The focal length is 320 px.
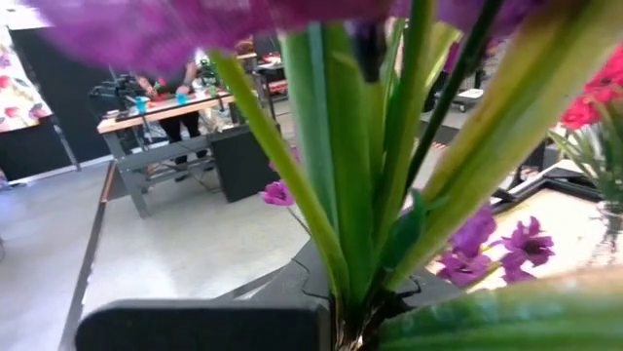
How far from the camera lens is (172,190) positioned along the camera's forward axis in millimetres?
3178

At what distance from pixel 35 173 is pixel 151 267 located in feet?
9.109

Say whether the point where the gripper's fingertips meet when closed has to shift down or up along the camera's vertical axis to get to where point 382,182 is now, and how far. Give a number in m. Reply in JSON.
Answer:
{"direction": "up", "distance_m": 0.018}

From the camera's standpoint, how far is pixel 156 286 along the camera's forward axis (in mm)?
1931

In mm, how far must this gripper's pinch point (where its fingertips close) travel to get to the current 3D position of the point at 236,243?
2214

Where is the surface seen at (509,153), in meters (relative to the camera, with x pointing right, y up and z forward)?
(0.040, 0.005, 0.064)

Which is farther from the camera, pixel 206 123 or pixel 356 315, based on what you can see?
pixel 206 123

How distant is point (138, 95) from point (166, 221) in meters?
1.198

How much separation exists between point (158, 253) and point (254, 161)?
101.1 centimetres

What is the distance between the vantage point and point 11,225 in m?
2.953

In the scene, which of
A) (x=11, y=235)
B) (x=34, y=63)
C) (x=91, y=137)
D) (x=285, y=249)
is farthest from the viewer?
(x=91, y=137)

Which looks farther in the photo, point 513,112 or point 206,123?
point 206,123

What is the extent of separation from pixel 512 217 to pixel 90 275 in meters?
2.499

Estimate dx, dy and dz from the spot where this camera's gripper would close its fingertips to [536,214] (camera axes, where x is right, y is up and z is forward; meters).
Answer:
(0.445, -0.055, 0.529)

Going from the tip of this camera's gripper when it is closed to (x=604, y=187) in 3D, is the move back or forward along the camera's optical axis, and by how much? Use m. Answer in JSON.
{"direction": "forward", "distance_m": 0.315}

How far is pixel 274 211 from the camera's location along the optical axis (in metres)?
2.521

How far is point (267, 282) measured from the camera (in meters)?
1.828

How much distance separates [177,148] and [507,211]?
2.695 metres

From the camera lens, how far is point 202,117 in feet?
9.918

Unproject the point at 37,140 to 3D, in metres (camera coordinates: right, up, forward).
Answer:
(-3.179, 0.432, 3.581)

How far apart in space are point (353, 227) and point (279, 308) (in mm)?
41

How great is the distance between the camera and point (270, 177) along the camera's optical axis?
2798 millimetres

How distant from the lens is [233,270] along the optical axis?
1957 millimetres

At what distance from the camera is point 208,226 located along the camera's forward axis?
246.0cm

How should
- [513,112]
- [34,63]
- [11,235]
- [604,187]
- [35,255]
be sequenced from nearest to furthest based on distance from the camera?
1. [513,112]
2. [604,187]
3. [35,255]
4. [11,235]
5. [34,63]

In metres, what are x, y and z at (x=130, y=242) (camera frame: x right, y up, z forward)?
(-1.419, -0.493, 2.423)

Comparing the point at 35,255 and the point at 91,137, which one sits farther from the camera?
the point at 91,137
